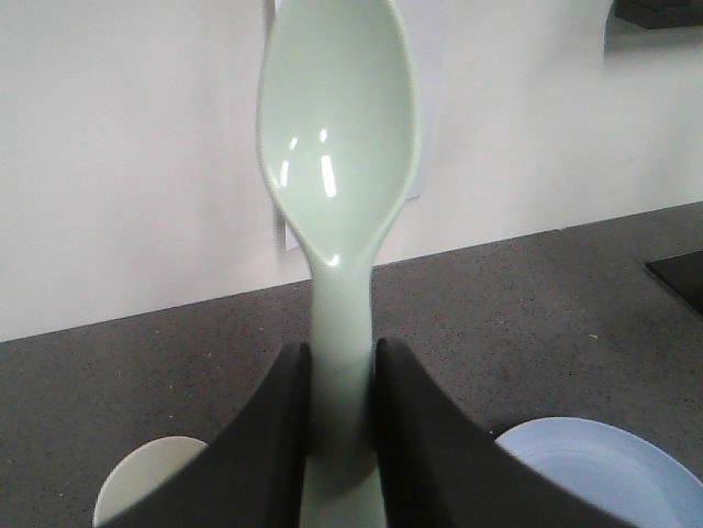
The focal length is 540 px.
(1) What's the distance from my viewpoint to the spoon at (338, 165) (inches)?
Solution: Depth: 4.9 in.
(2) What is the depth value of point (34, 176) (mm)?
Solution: Approximately 514 mm.
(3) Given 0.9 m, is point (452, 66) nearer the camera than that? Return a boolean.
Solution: true
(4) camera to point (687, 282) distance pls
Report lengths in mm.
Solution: Approximately 707 mm.
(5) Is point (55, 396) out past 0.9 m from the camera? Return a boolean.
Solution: false
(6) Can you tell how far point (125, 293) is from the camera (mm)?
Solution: That's 628 mm.
